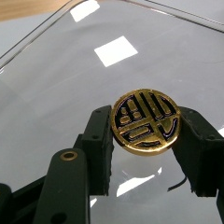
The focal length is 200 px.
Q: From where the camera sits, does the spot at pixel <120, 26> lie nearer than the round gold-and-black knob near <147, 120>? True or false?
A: false
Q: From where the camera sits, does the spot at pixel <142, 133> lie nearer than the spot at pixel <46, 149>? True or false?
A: true
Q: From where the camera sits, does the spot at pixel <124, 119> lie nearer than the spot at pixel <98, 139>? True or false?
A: false
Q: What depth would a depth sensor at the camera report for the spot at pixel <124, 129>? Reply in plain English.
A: The depth is 9 centimetres.
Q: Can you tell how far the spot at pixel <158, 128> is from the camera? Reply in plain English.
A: Close to 9 centimetres.
